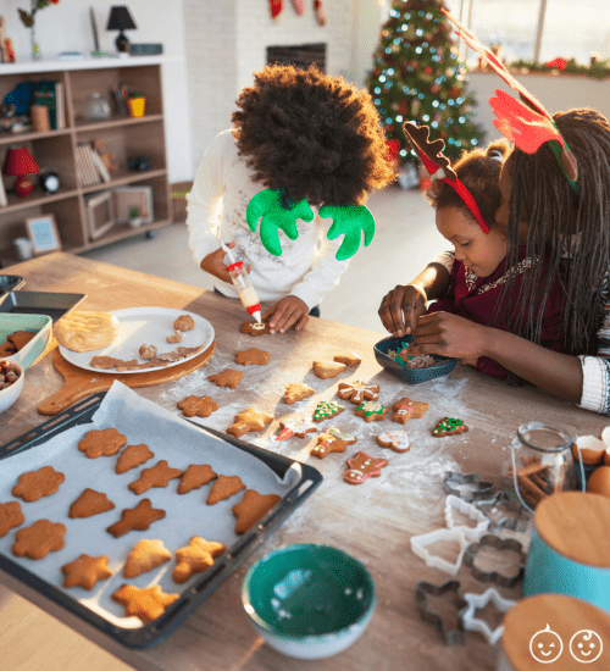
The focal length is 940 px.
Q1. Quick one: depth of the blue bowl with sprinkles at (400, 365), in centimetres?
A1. 145

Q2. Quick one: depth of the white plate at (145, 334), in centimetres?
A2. 159

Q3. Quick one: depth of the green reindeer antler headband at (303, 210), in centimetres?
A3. 158

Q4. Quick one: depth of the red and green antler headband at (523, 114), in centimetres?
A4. 119

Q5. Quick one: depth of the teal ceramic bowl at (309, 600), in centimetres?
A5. 104

